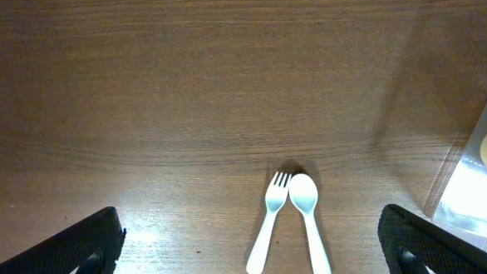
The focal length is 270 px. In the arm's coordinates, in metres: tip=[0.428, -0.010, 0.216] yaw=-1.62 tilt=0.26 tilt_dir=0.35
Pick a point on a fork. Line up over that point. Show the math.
Fork: at (279, 185)
Going straight down, the gripper lands at: (273, 113)
Gap right in the image: about 0.010 m
Gap up in the image: about -0.088 m
Image right, in the arm's axes = (cos(yaw), sin(yaw)) = (cos(-1.62), sin(-1.62)) = (-0.049, -0.999)
Image up, in the arm's axes = (-sin(yaw), cos(yaw)) = (0.999, -0.049)
Move = gap right * image right + gap up * image up = 0.010 * (-0.049, -0.999) + (-0.088) * (0.999, -0.049) = (-0.088, -0.006) m
Goal = tip + move = (0.428, -0.010) + (-0.088, -0.006) = (0.340, -0.016) m
Length of the move = sqrt((-0.088)^2 + (-0.006)^2) = 0.088 m
Lined up before moving (within 0.02 m)? 0.088 >= 0.02, so no
